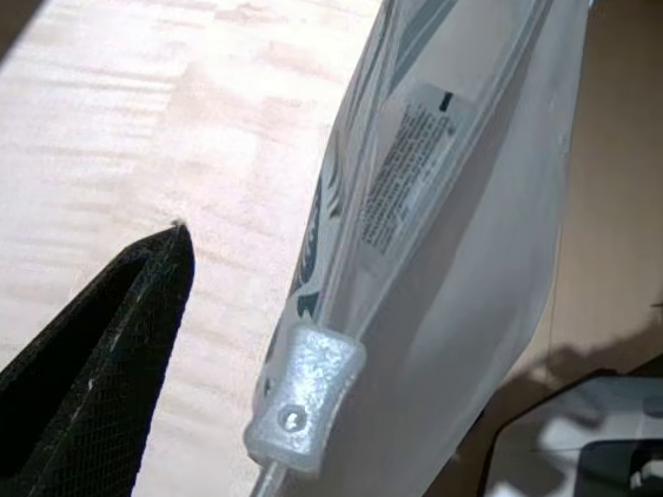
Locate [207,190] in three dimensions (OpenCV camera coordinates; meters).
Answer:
(-0.050, -0.024, 0.326)

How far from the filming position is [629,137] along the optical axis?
4.286ft

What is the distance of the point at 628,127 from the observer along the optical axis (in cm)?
131.6

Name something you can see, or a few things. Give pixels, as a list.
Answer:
- bag (442, 201)

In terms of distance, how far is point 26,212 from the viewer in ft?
1.054

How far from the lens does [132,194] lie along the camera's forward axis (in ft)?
1.069

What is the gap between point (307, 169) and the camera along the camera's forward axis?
332 mm

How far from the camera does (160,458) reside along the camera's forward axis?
0.263 m

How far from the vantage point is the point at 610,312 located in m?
1.122

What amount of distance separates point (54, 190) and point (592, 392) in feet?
2.086

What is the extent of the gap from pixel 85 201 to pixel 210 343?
0.085 meters

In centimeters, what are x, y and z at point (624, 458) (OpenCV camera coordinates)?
(30.9, 22.2, 76.7)

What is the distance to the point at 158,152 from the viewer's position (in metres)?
0.338

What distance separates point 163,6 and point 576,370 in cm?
86.3
